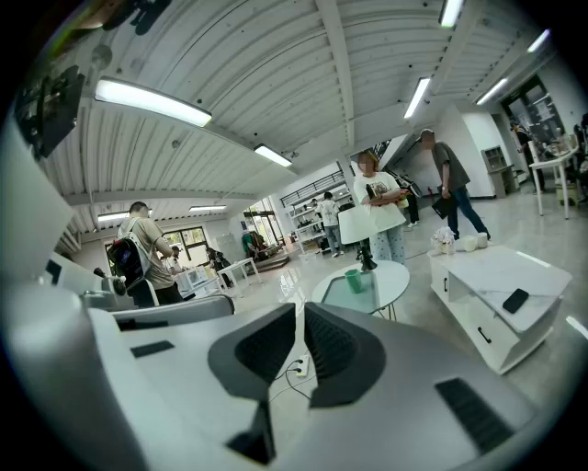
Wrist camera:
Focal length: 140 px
I'm checking: the cup @ column 354, row 281 further than 0.3 m from the camera?
Options: No | Yes
=> Yes
Can you see whether pixel column 191, row 200 or pixel column 304, row 182 is farther from the camera?
Options: pixel column 304, row 182 | pixel column 191, row 200
=> pixel column 304, row 182
How much distance separates the camera from pixel column 256, row 109?
Options: 1.63 m | 3.15 m
=> 1.63 m
